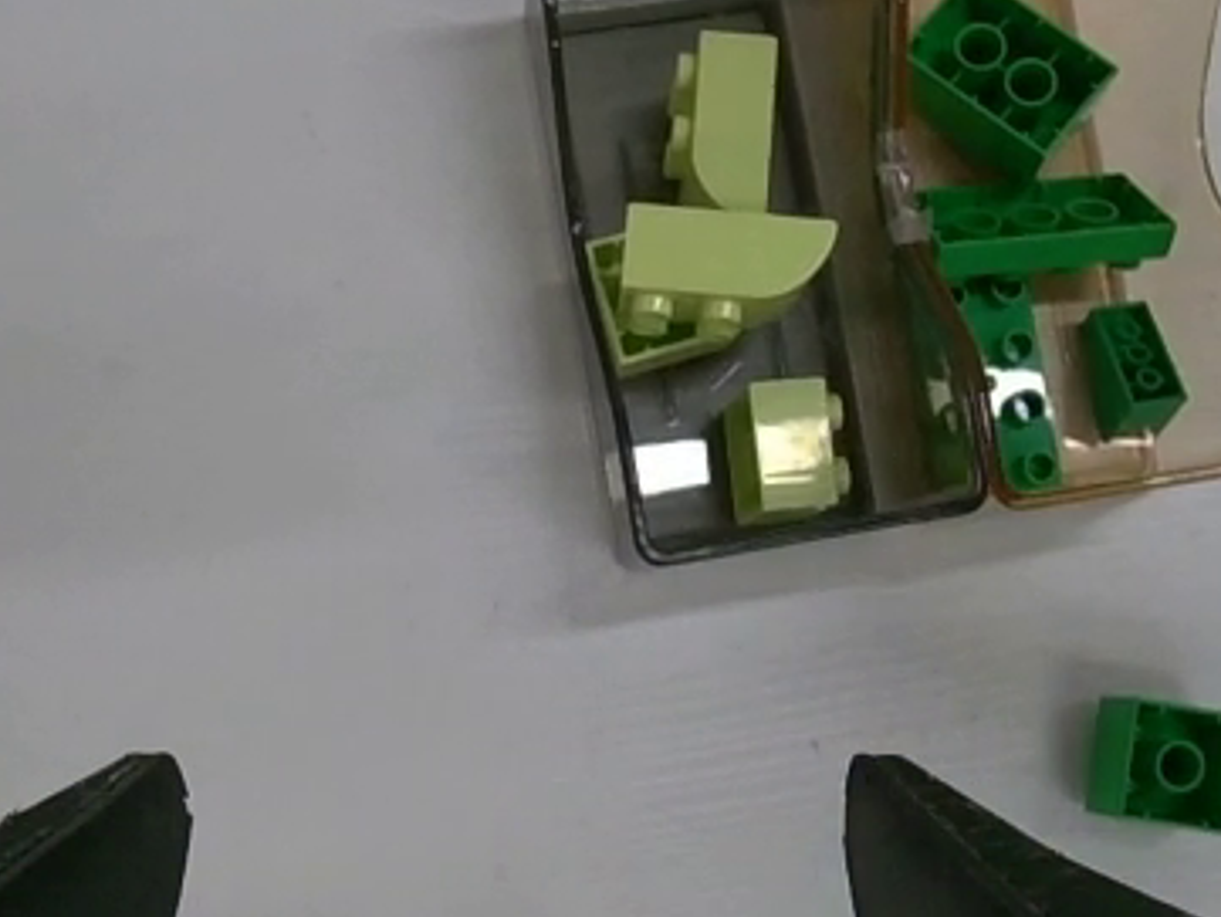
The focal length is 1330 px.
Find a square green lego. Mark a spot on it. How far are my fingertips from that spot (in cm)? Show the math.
Where the fingertips would meet: pixel (505, 782), depth ≈ 14.9 cm
Square green lego: pixel (786, 468), depth ≈ 31.9 cm
Ahead = object depth − fingertip depth = 31.9 − 14.9 = 17.0 cm
Right of the fingertips ≈ 6.1 cm
Down from the fingertips ≈ -5.7 cm
Straight-line distance = √(ahead² + right² + down²) = √(17.0² + 6.1² + (-5.7)²) = 18.9 cm
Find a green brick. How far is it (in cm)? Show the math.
Location: (1002, 79)
Opposite edges: (952, 143), (1040, 18)
Apparent size = √((1040 − 952)² + (143 − 18)²) = 153 px
Physical size ≈ 3.8 cm
Distance from the camera = focal length × physical size / apparent size = 1330 × 3.8 / 153 = 33.0 cm
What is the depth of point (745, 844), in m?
0.349
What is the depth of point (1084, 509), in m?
0.359
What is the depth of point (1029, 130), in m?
0.343
